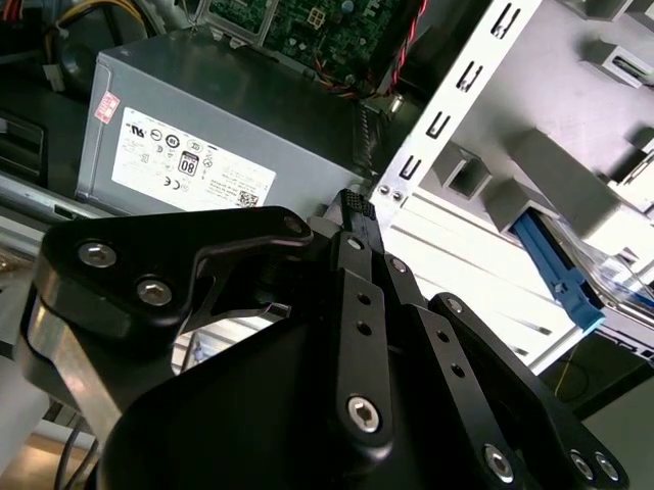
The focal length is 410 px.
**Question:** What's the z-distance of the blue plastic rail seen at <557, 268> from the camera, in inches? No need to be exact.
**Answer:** 11 in.

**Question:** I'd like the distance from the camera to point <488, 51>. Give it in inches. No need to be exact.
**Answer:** 6 in.

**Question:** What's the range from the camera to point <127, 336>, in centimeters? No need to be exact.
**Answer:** 7 cm.

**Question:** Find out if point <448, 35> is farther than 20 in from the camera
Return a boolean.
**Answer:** False

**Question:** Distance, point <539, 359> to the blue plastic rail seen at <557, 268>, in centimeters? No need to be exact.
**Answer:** 26 cm.

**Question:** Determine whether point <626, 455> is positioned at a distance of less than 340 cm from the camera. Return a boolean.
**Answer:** True

